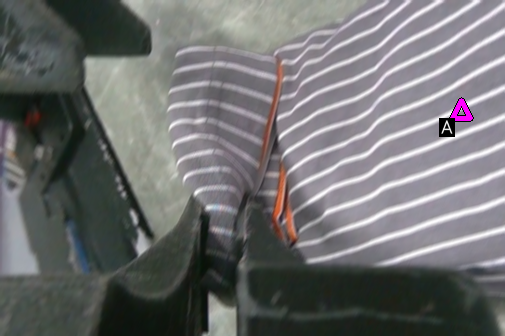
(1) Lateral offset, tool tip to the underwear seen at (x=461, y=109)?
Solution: 6.4 centimetres to the right.
